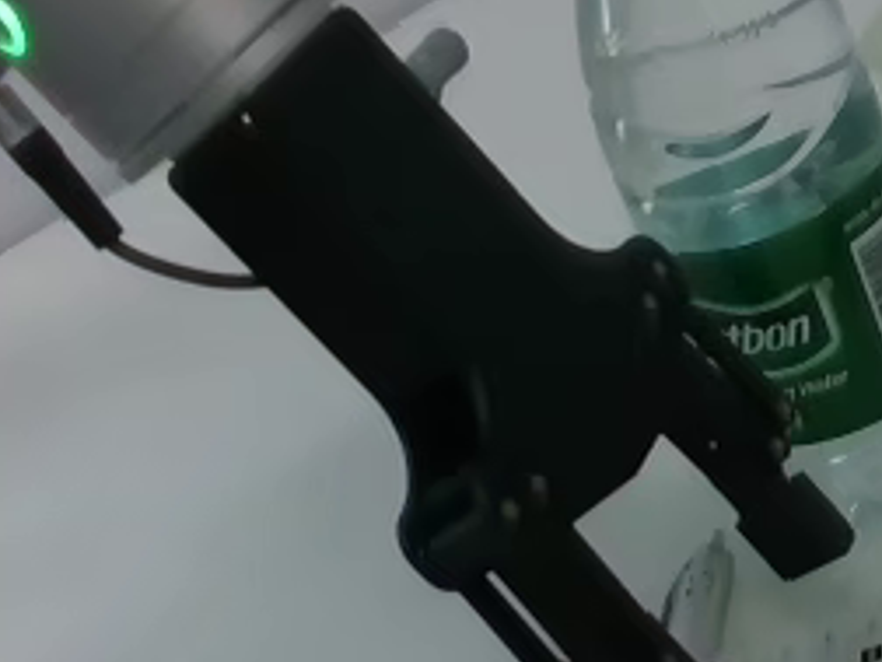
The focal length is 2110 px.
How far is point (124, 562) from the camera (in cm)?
61.7
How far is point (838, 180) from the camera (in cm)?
44.5
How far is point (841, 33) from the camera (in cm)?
44.8
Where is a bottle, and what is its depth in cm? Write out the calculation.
Location: (757, 218)
Endpoints: (613, 179), (869, 76)
Span in the image = sqrt((869 - 613)^2 + (179 - 76)^2) = 276 px
Actual span ≈ 5.8 cm
Distance from the camera = focal length * actual span / span in the image = 2110 * 5.8 / 276 = 44.3 cm
